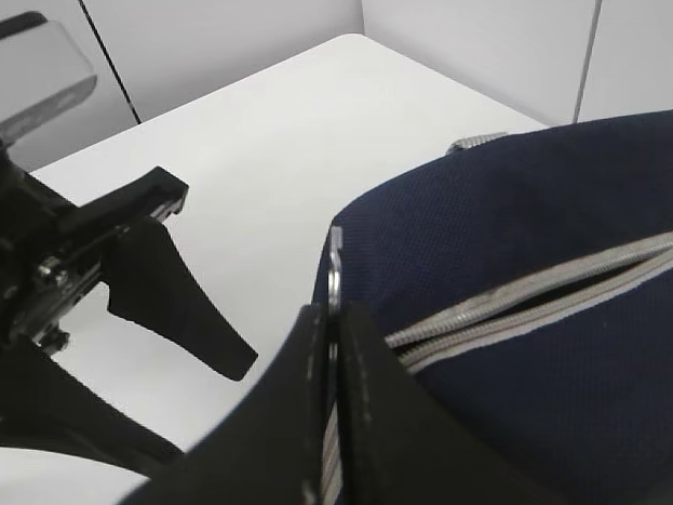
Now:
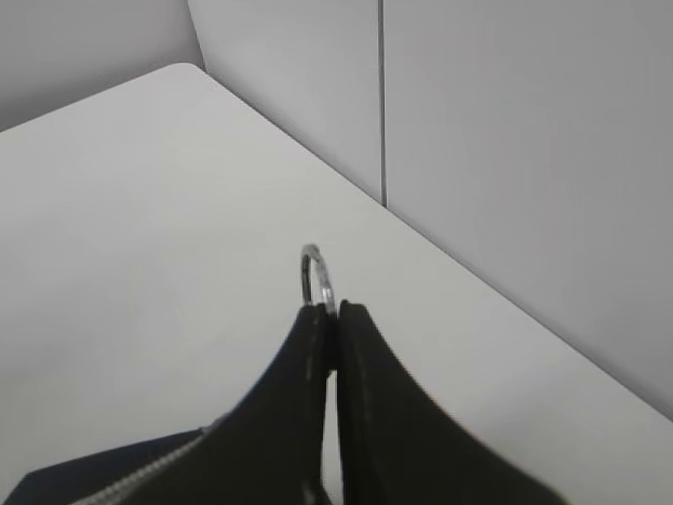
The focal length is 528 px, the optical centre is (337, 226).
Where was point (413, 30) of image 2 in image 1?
out of view
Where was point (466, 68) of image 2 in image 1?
out of view
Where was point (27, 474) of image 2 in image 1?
hidden
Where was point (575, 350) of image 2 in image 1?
out of view
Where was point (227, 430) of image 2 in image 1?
on the gripper
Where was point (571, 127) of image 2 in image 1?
out of view
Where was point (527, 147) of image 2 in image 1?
out of view
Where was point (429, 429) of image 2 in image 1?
on the gripper
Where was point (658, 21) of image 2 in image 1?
out of view
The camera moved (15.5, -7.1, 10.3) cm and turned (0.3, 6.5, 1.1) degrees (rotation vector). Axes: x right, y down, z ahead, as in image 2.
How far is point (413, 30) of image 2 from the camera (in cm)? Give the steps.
Match in image 1: out of view, so can't triangulate
Depth by eye ≈ 36.7 cm
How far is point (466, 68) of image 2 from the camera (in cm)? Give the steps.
Match in image 1: out of view, so can't triangulate
Depth by eye ≈ 34.3 cm
